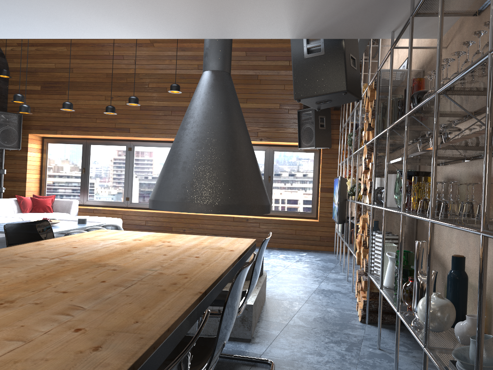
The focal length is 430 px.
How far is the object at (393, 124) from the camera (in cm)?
362.0
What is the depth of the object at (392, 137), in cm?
383.5
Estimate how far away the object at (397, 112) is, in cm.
325.8
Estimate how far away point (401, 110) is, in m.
3.07
